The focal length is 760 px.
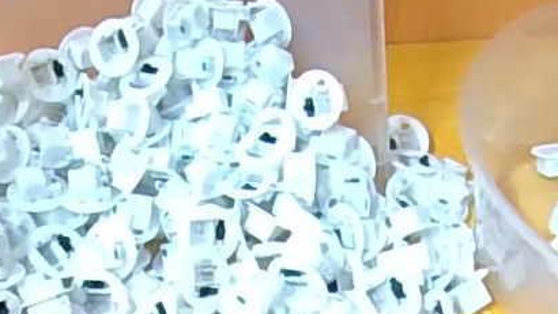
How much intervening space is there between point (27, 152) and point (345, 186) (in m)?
0.177

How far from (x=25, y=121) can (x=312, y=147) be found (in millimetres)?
168

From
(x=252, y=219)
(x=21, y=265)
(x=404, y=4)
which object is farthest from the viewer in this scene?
(x=404, y=4)

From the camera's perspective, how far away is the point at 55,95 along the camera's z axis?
1.445 feet

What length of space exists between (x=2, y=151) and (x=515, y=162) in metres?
0.308

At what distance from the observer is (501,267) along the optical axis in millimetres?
397

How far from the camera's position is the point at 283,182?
0.423 m

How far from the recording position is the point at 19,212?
0.403 meters

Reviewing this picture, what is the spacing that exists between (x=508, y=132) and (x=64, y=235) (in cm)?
29.1

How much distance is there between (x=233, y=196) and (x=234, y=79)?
2.82 inches

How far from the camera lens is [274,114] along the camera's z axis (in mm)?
444

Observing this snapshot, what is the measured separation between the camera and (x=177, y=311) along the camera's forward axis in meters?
0.379

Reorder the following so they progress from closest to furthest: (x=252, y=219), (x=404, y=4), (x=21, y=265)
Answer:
1. (x=21, y=265)
2. (x=252, y=219)
3. (x=404, y=4)

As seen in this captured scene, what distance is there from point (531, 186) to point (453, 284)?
0.102 metres

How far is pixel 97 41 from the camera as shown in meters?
0.446

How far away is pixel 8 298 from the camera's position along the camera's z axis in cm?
36.4

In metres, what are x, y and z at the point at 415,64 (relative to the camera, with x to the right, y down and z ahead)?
(0.100, -0.068, 0.569)

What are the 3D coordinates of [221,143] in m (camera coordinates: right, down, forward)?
(-0.033, -0.008, 0.437)

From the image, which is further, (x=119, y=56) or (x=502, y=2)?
(x=502, y=2)

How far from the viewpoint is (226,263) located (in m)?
0.407

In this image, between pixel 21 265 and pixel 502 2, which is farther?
pixel 502 2

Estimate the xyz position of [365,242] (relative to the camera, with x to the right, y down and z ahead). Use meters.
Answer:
(0.046, 0.046, 0.412)

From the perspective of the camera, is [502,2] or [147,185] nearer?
[147,185]
